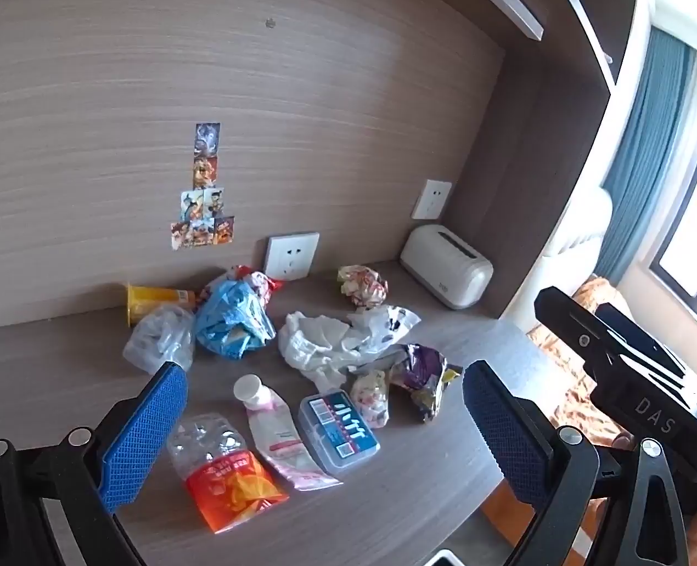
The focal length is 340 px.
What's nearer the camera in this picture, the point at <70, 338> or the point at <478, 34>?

The point at <70, 338>.

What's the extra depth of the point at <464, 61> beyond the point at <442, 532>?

184 mm.

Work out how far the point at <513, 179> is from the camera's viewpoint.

566 mm.

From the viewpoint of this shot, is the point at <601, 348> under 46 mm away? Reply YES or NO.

NO.

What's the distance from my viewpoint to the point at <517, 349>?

581 mm.

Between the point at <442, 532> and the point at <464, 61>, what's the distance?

668 mm.

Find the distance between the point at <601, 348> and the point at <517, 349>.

535 mm.

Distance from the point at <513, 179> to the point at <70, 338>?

753 mm.

